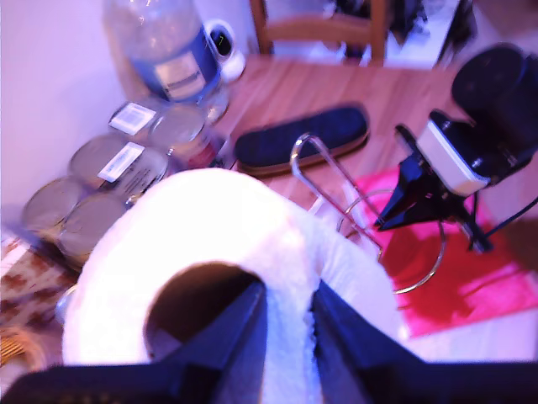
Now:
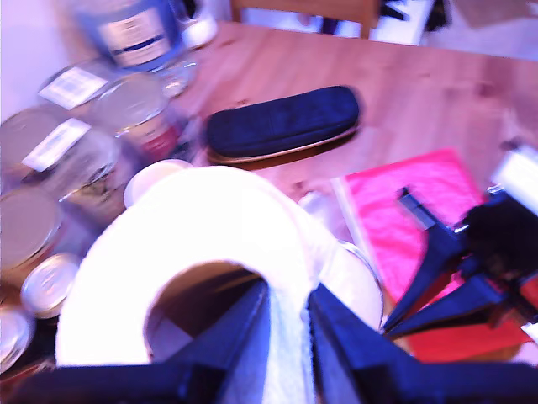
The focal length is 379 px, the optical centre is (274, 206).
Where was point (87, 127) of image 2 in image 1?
[142, 148]
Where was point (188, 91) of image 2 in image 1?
[224, 117]
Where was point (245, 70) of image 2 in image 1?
[271, 96]
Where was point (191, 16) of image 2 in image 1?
[224, 53]
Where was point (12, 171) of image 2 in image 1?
[89, 182]
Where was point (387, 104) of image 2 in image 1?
[392, 118]
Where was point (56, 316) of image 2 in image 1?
hidden
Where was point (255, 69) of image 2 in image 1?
[280, 95]
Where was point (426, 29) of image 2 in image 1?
[448, 48]
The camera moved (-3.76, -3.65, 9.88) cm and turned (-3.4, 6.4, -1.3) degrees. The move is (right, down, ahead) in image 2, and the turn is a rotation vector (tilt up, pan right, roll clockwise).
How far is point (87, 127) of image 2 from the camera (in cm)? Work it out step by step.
Match in image 1: (142, 148)
Lens distortion: small
Corrected for the turn = (142, 148) rotated by (3.4, -6.4, 1.3) degrees = (92, 118)
Disparity in y = 118 - 127 = -9 px, too small to triangulate
Estimated depth: about 48.1 cm
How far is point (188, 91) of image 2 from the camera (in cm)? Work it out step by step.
Match in image 1: (224, 117)
Lens distortion: small
Corrected for the turn = (224, 117) rotated by (3.4, -6.4, 1.3) degrees = (181, 89)
Disparity in x = 181 - 188 = -7 px, too small to triangulate
Estimated depth: about 67.6 cm
